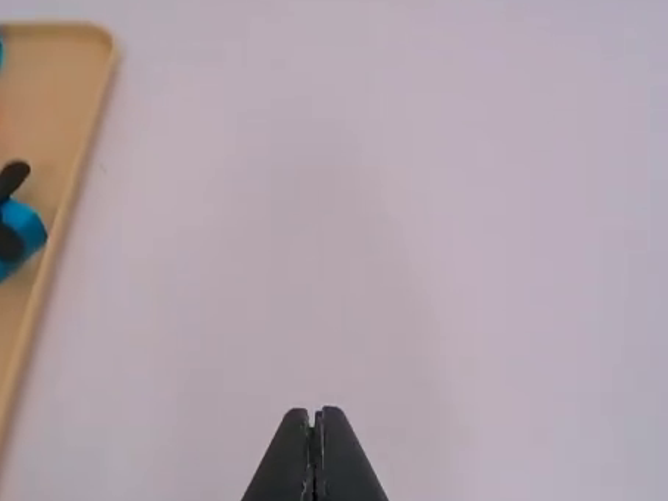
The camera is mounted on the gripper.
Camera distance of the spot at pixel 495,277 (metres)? 0.265
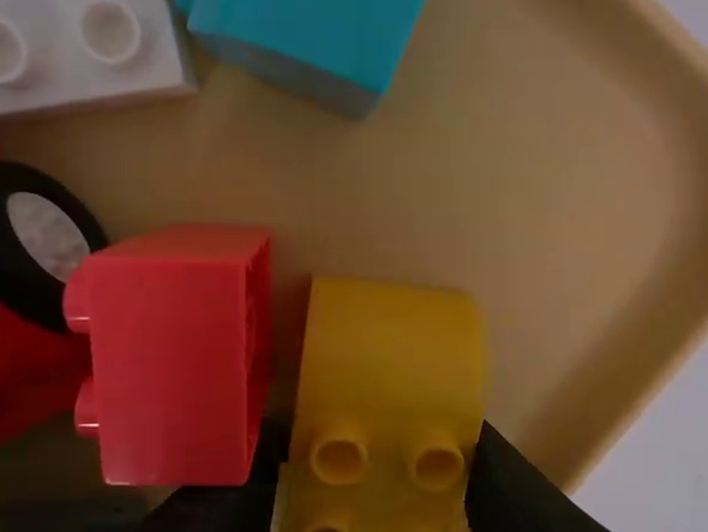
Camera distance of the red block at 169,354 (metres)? 0.059
